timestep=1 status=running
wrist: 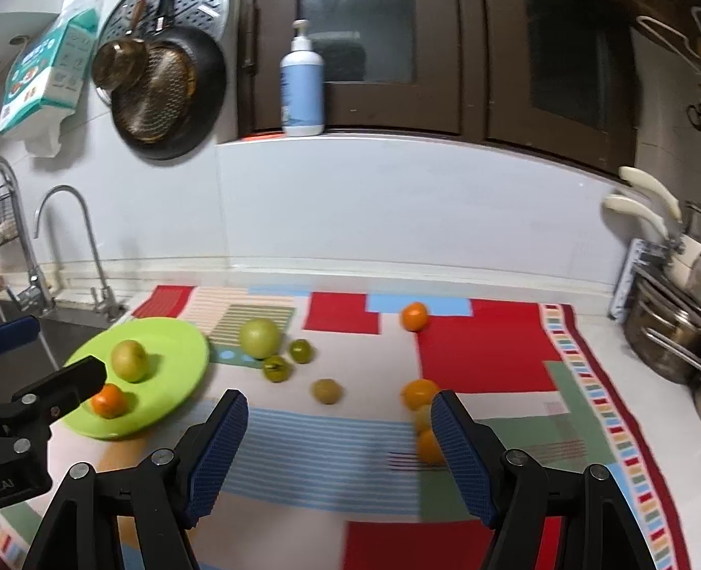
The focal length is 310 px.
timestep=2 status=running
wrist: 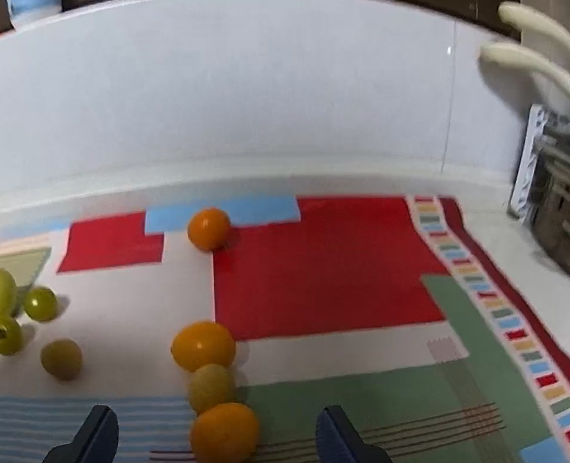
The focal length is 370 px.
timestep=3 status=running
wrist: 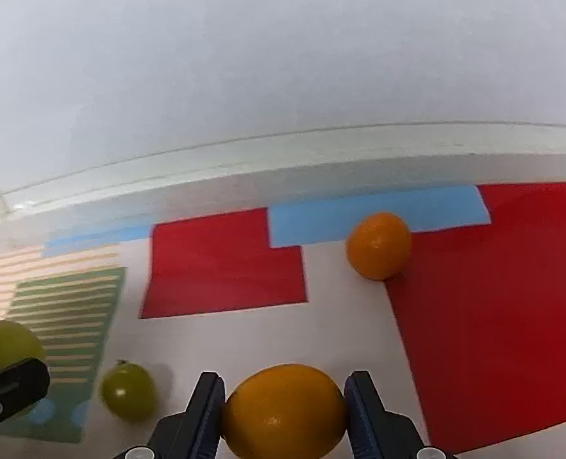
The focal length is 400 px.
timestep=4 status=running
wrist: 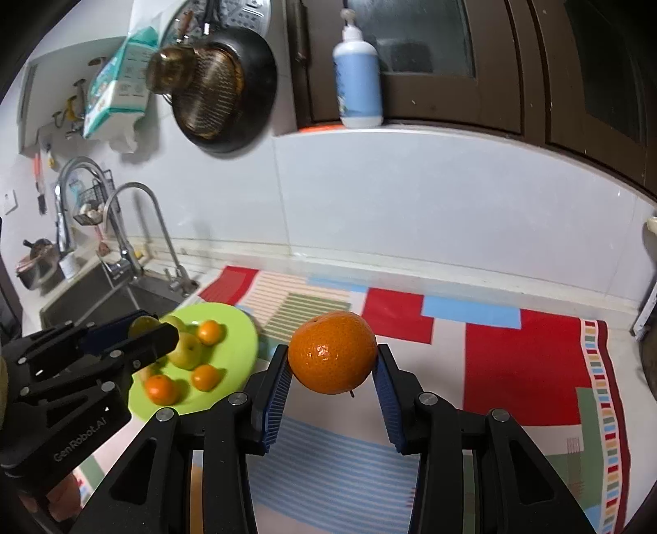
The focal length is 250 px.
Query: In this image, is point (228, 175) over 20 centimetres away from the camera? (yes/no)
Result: Yes
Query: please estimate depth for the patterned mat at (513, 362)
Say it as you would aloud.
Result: Twenty-five centimetres
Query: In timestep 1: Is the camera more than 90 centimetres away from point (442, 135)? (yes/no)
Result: No
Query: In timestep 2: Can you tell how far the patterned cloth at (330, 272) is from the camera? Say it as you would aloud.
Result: Thirty-one centimetres
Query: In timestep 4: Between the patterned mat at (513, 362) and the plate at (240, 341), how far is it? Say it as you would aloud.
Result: Thirty-six centimetres
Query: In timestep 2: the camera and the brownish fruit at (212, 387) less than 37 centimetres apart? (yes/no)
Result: Yes
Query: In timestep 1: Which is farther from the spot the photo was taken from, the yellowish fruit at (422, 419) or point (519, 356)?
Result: Point (519, 356)
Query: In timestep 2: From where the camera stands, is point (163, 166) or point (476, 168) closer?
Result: Point (163, 166)
